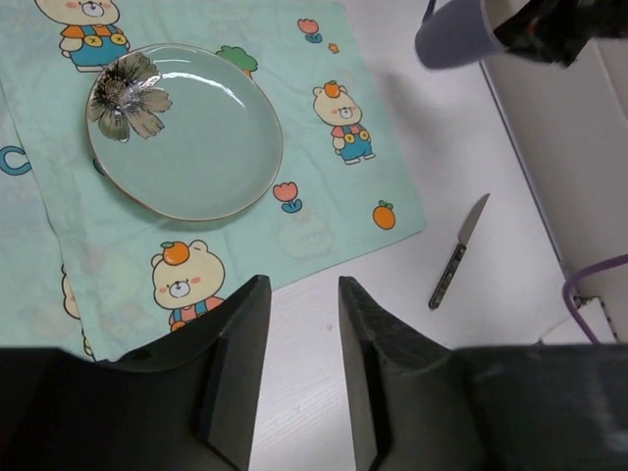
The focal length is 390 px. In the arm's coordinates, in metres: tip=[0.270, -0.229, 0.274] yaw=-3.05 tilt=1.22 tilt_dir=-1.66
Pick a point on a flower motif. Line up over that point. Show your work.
Flower motif: pixel (125, 98)
Spot straight below the gripper: (193, 326)
Error right in the picture ≈ -0.089 m
Error up in the picture ≈ 0.222 m
Picture right, in the arm's axes = (cos(yaw), sin(yaw)) = (cos(-3.05), sin(-3.05)) = (-0.996, -0.091)
Picture up, in the arm's axes = (-sin(yaw), cos(yaw)) = (0.091, -0.996)
Move = error right × picture right + error up × picture up = -0.089 × (-0.996, -0.091) + 0.222 × (0.091, -0.996) = (0.109, -0.213) m
New position = tip + move = (0.270, -0.229) + (0.109, -0.213) = (0.379, -0.442) m
Distance to move = √(0.109² + (-0.213)²) = 0.239 m
Lined up before moving (within 0.02 m)? 0.239 ≥ 0.02, so no
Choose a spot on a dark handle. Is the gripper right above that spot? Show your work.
Dark handle: pixel (442, 288)
Spot straight below the gripper: (193, 326)
Error right in the picture ≈ 0.325 m
Error up in the picture ≈ 0.059 m
Picture right, in the arm's axes = (cos(yaw), sin(yaw)) = (cos(-3.05), sin(-3.05)) = (-0.996, -0.091)
Picture up, in the arm's axes = (-sin(yaw), cos(yaw)) = (0.091, -0.996)
Move = error right × picture right + error up × picture up = 0.325 × (-0.996, -0.091) + 0.059 × (0.091, -0.996) = (-0.318, -0.088) m
New position = tip + move = (0.270, -0.229) + (-0.318, -0.088) = (-0.048, -0.317) m
Distance to move = √((-0.318)² + (-0.088)²) = 0.330 m
Lined up (within 0.02 m)? 0.330 ≥ 0.02, so no
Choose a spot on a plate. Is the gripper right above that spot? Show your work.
Plate: pixel (183, 128)
Spot straight below the gripper: (193, 326)
Error right in the picture ≈ -0.030 m
Error up in the picture ≈ 0.207 m
Picture right, in the arm's axes = (cos(yaw), sin(yaw)) = (cos(-3.05), sin(-3.05)) = (-0.996, -0.091)
Picture up, in the arm's axes = (-sin(yaw), cos(yaw)) = (0.091, -0.996)
Move = error right × picture right + error up × picture up = -0.030 × (-0.996, -0.091) + 0.207 × (0.091, -0.996) = (0.049, -0.203) m
New position = tip + move = (0.270, -0.229) + (0.049, -0.203) = (0.319, -0.432) m
Distance to move = √(0.049² + (-0.203)²) = 0.209 m
Lined up (within 0.02 m)? 0.209 ≥ 0.02, so no
